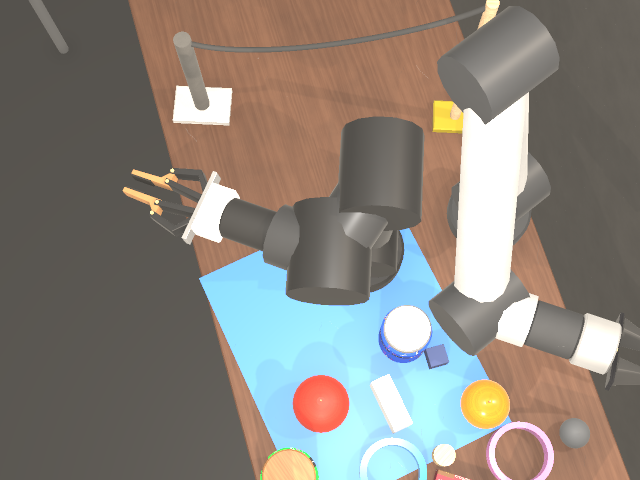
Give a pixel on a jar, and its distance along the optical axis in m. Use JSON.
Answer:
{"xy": [405, 333], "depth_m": 1.262}

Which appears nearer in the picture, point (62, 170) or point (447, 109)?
point (447, 109)

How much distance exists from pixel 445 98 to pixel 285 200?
0.311m

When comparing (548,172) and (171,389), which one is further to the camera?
(171,389)

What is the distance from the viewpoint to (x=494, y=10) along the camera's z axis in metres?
1.114

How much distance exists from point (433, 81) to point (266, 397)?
0.576 metres

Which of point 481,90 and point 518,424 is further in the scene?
point 518,424

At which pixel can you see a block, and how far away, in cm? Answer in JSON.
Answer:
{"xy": [391, 403], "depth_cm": 128.5}

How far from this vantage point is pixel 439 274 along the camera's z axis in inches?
54.48

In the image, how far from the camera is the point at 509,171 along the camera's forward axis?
109.3 centimetres

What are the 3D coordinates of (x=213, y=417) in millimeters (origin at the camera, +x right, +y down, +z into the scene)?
(-267, 444, 2256)

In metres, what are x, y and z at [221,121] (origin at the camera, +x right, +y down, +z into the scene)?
(-0.157, -0.189, 1.440)

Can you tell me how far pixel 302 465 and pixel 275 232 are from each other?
1.101ft

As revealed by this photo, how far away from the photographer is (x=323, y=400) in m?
1.257

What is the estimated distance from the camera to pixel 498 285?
117.9 cm

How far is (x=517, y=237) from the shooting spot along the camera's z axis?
4.475 ft

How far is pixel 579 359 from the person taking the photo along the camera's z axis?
1186 millimetres

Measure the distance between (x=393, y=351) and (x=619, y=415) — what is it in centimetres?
88.4

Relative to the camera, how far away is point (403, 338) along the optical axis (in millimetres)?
1260
